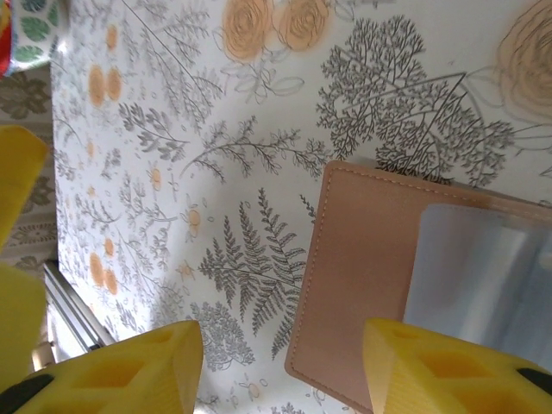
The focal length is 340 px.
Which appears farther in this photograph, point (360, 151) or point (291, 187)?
point (291, 187)

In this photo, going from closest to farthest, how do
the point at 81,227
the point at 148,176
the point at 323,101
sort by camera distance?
the point at 323,101
the point at 148,176
the point at 81,227

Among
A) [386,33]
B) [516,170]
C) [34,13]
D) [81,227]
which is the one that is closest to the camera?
[516,170]

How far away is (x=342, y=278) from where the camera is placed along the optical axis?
5.69 inches

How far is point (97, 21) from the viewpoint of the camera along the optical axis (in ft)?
1.01

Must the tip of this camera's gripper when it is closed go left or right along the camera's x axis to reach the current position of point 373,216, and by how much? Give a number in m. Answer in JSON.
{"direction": "right", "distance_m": 0.036}

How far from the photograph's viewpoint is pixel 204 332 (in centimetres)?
24.9

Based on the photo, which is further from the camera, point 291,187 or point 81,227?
point 81,227

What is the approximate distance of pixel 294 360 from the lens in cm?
17.0

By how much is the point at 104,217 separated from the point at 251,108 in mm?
244

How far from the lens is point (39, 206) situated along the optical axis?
0.51m

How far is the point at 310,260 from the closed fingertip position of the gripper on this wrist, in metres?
0.06

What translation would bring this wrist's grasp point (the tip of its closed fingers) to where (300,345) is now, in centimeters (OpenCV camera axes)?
(1.0, 3.3, 7.2)

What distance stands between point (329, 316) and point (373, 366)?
2.60 inches

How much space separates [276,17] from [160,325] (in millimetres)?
258

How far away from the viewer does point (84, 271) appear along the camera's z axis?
419mm

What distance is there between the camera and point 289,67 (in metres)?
0.17

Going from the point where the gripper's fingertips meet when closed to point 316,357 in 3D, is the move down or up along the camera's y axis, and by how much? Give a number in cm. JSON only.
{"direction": "down", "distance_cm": 3.6}

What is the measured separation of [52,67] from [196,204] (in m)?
0.33

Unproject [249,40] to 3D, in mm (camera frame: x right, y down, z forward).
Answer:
(-16, -91, 184)

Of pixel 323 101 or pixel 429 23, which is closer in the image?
pixel 429 23

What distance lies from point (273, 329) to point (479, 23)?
0.17 meters

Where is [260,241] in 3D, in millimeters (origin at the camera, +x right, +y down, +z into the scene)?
(-10, 21, 197)

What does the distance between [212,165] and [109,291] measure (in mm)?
240

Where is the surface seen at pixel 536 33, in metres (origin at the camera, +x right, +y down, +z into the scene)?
(0.080, -0.054, 0.103)

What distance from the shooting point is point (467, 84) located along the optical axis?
117 mm

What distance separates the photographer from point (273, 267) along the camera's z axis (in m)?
0.19
